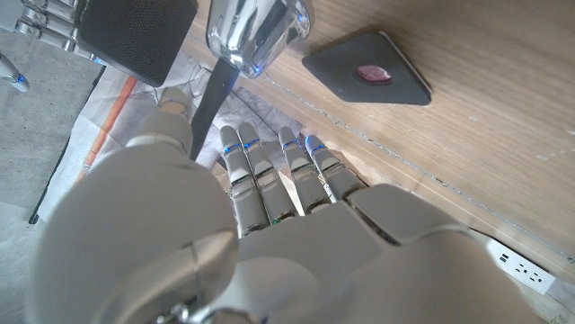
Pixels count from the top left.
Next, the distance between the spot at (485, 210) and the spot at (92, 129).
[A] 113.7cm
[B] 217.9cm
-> [A] 113.7cm
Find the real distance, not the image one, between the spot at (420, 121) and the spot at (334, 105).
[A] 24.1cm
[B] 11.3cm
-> [B] 11.3cm
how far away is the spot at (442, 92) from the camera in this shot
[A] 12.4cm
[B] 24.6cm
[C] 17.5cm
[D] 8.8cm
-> [A] 12.4cm
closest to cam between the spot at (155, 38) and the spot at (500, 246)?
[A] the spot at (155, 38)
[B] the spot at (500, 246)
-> [A] the spot at (155, 38)
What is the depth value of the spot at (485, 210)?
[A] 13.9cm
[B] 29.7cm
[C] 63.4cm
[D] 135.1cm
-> [B] 29.7cm
